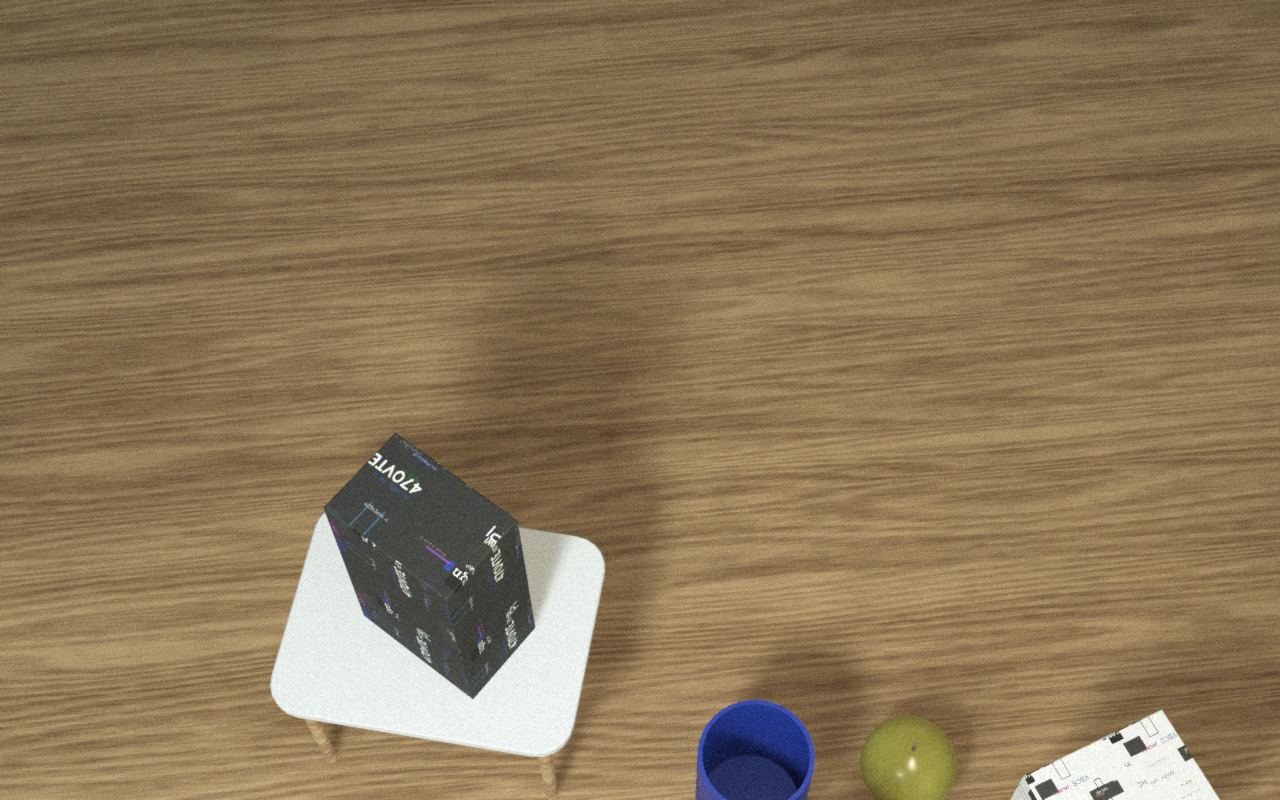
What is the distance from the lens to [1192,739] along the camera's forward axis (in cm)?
125.5

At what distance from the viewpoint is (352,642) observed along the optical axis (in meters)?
1.158

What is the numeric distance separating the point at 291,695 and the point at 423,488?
0.200 meters

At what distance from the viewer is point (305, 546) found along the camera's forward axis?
1.337 meters

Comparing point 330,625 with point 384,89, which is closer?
point 330,625

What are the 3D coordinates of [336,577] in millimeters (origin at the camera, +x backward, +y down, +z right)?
(-1180, 117, -200)

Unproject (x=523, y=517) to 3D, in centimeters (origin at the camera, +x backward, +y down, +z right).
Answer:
(-134.7, 8.8, -8.8)

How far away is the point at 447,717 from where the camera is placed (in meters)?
1.132

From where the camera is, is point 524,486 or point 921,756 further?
point 524,486

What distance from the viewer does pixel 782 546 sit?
4.371 ft

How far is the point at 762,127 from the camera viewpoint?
1526mm

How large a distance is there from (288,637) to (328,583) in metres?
0.044

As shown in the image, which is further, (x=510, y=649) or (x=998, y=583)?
(x=998, y=583)

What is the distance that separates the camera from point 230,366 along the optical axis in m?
1.415

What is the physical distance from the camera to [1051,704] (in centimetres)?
126.9

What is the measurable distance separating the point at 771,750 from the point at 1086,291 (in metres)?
0.473

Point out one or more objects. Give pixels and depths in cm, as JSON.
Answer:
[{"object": "box", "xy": [434, 564], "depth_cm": 100.8}]

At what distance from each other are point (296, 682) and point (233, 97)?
2.014ft
